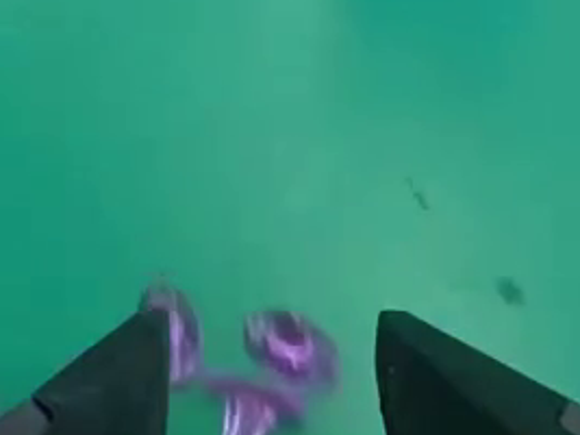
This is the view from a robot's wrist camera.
Q1. If the robot was trying to centre the tiny purple cone-shaped trinket @ 164,294, did its aim overshoot to the right?
A1. yes

Q2. Is it accurate to tell a viewer of this photo that the purple hat-shaped trinket @ 287,344 sits on the right side of the tiny purple cone-shaped trinket @ 164,294?
A2. yes

